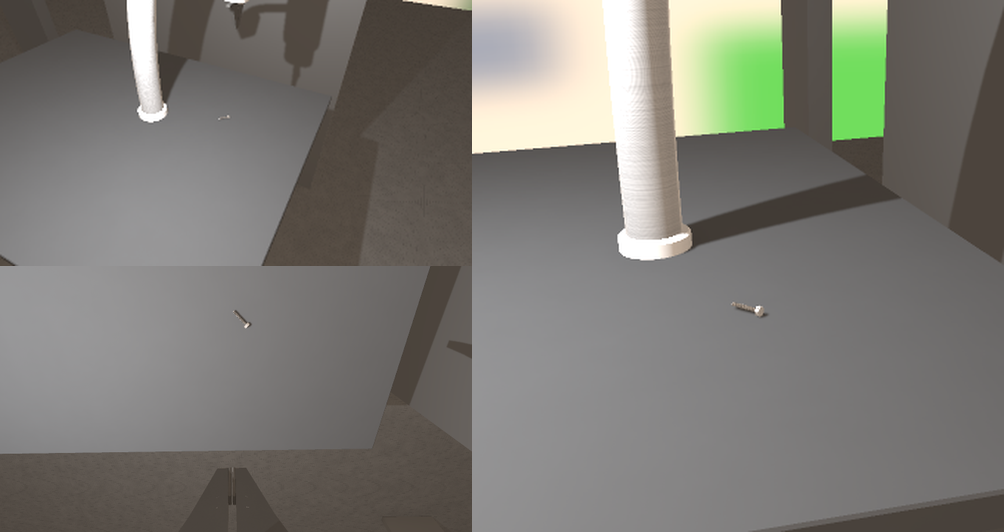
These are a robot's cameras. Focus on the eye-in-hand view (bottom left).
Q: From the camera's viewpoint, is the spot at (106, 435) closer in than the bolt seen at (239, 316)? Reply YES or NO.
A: NO
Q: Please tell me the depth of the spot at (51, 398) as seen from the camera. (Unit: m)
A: around 0.452 meters
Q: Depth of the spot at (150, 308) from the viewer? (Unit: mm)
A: around 375 millimeters
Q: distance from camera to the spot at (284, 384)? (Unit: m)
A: around 0.436 meters
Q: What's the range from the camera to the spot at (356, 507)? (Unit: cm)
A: around 174.9 centimeters
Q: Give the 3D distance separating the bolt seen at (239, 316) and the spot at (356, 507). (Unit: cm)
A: around 191.1 centimeters
